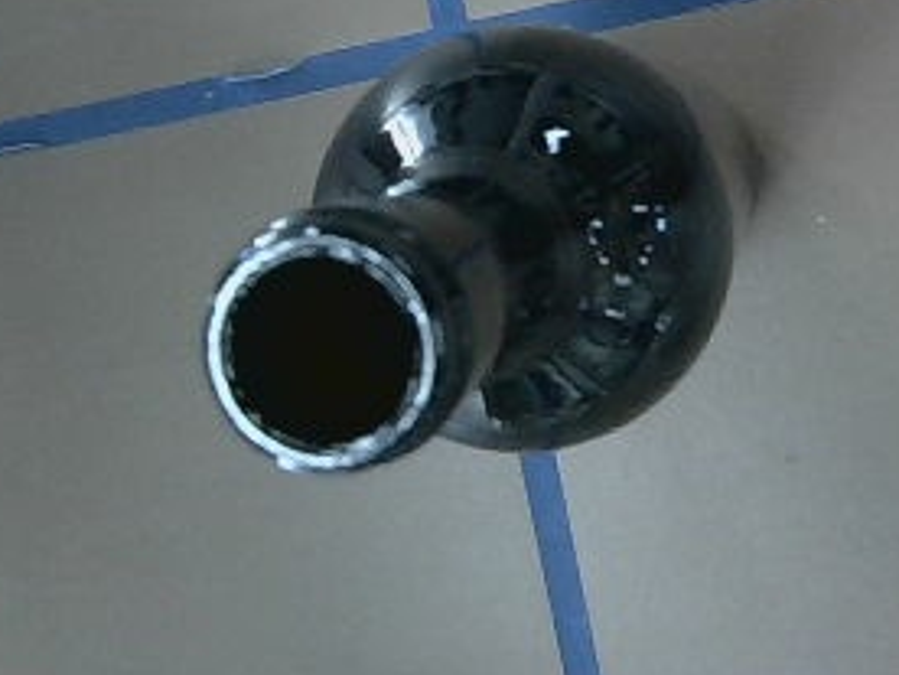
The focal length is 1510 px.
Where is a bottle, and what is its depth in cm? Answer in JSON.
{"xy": [499, 275], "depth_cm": 19.0}
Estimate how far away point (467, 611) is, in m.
0.415
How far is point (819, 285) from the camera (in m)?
0.395
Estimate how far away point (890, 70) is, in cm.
38.9
